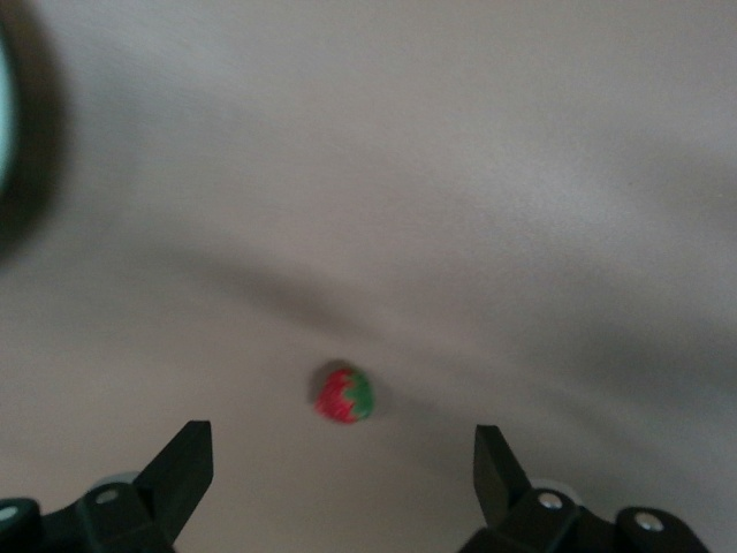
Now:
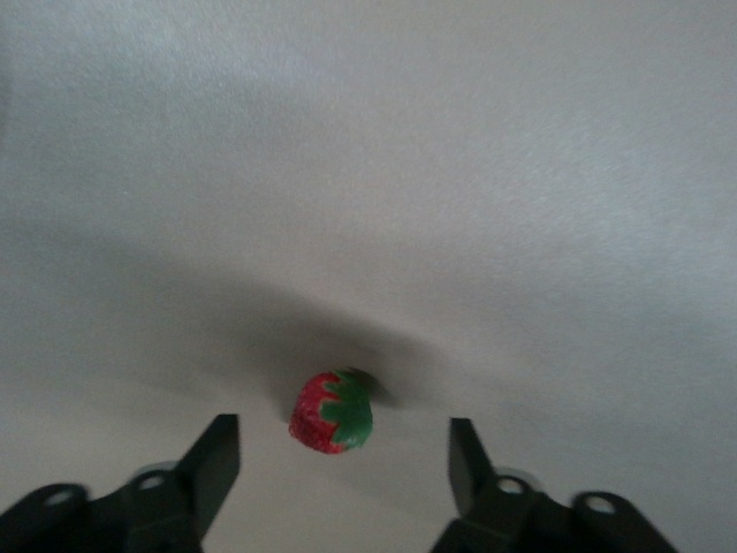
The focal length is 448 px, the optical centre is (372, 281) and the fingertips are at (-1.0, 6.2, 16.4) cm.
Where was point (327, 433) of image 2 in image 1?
[343, 411]
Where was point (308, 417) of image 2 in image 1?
[330, 402]
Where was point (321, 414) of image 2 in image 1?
[340, 400]
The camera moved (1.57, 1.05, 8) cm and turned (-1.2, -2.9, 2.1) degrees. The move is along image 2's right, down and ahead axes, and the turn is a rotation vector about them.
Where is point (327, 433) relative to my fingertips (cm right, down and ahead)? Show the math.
Same point in image 1: (343, 411)
Lens distortion: small
Corrected for the turn = (343, 411) rotated by (1.2, 2.9, -2.1) degrees = (370, 401)
Parallax in x = 370 − 327 = 43 px
Pixels from centre = 370 − 372 = -2 px
Depth = (focal length × move right − pixels from centre × move ahead) / parallax = (448 × 1.57 − (-2) × 8) / 43 = (703.36 − (-16)) / 43 = 719.36 / 43 = 16.7 cm
Right of the camera = (x − centre x) × depth / focal length = (327 − 372) × 16.7 / 448 = -1.7 cm
Down from the camera = (y − centre y) × depth / focal length = (433 − 281) × 16.7 / 448 = 5.7 cm
From the fingertips = (right, down, depth) − fingertips = (-1.7, 5.7, 16.7) − (-1.0, 6.2, 16.4) = (-0.7, -0.5, 0.3) cm
Between the fingers? yes
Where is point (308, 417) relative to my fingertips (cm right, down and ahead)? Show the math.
Same point in image 1: (330, 402)
Lens distortion: small
Corrected for the turn = (330, 402) rotated by (1.2, 2.9, -2.1) degrees = (357, 393)
Parallax in x = 357 − 308 = 49 px
Pixels from centre = 357 − 372 = -15 px
Depth = (focal length × move right − pixels from centre × move ahead) / parallax = (448 × 1.57 − (-15) × 8) / 49 = (703.36 − (-120)) / 49 = 823.36 / 49 = 16.8 cm
Right of the camera = (x − centre x) × depth / focal length = (308 − 372) × 16.8 / 448 = -2.4 cm
Down from the camera = (y − centre y) × depth / focal length = (417 − 281) × 16.8 / 448 = 5.1 cm
From the fingertips = (right, down, depth) − fingertips = (-2.4, 5.1, 16.8) − (-1.0, 6.2, 16.4) = (-1.4, -1.1, 0.4) cm
Between the fingers? maybe
